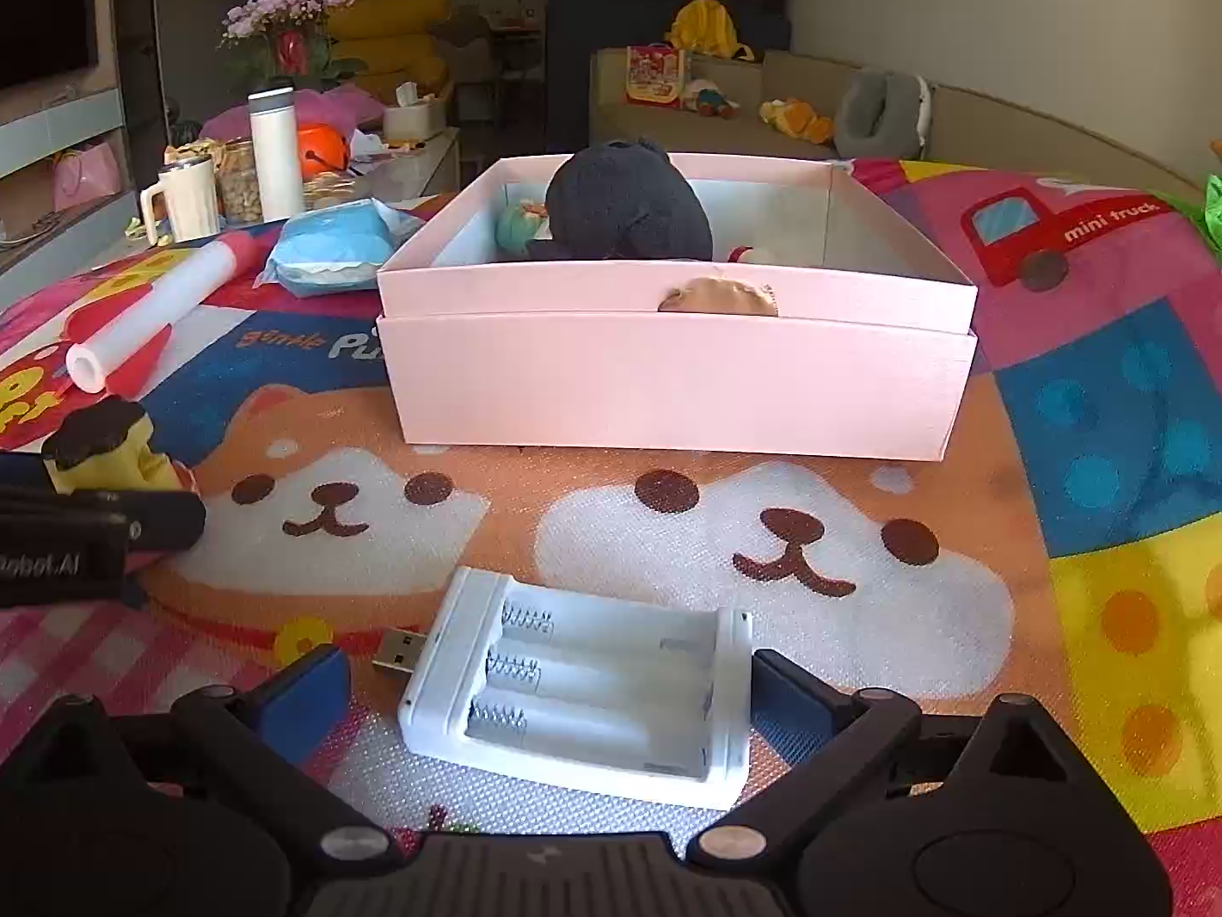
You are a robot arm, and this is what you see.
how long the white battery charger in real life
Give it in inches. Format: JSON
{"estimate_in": 2.8}
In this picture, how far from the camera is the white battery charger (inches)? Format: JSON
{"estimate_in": 5.4}
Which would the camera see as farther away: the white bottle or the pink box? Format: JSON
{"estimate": "white bottle"}
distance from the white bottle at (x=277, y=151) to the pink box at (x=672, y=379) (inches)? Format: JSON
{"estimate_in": 30.5}
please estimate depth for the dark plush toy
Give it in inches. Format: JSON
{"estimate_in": 9.4}
